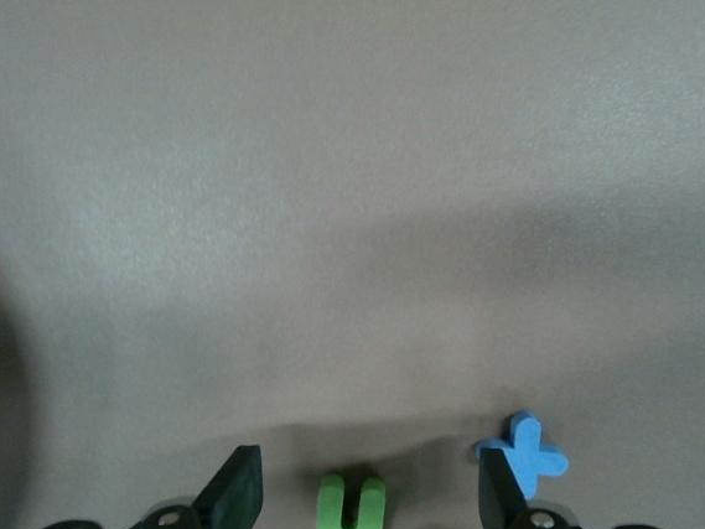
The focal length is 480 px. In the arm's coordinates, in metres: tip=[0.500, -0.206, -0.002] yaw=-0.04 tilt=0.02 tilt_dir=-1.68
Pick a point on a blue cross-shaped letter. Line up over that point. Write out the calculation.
Blue cross-shaped letter: at (532, 459)
Going straight down, the gripper lands at: (369, 483)
Gap right in the picture ≈ 0.055 m
Gap up in the picture ≈ 0.009 m
Picture right, in the arm's axes = (cos(yaw), sin(yaw)) = (cos(-0.04), sin(-0.04)) = (0.999, -0.040)
Picture up, in the arm's axes = (-sin(yaw), cos(yaw)) = (0.040, 0.999)
Move = gap right × picture right + gap up × picture up = 0.055 × (0.999, -0.040) + 0.009 × (0.040, 0.999) = (0.055, 0.007) m
New position = tip + move = (0.500, -0.206) + (0.055, 0.007) = (0.555, -0.199) m
Distance to move = √(0.055² + 0.007²) = 0.055 m
Already lined up (within 0.02 m)? 0.055 ≥ 0.02, so no
